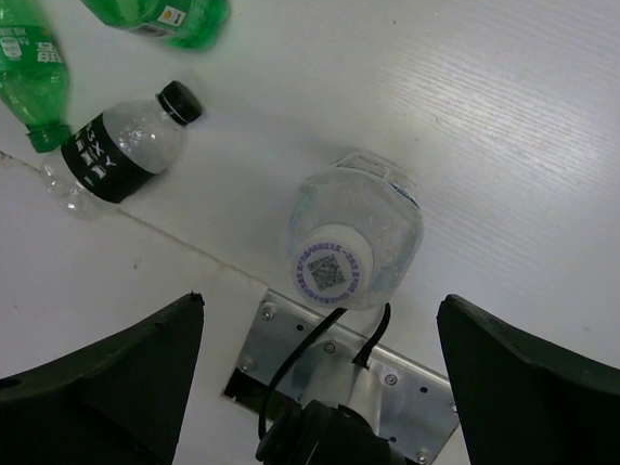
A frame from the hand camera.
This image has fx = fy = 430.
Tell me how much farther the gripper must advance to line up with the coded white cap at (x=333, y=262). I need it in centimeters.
1.5cm ahead.
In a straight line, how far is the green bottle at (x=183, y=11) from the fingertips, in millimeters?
I'd put it at 221mm.
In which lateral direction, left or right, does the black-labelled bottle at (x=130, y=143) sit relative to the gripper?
The black-labelled bottle at (x=130, y=143)? left.
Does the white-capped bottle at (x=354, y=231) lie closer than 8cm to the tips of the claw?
Yes
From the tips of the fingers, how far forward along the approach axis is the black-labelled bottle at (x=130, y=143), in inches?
Approx. 7.2in.
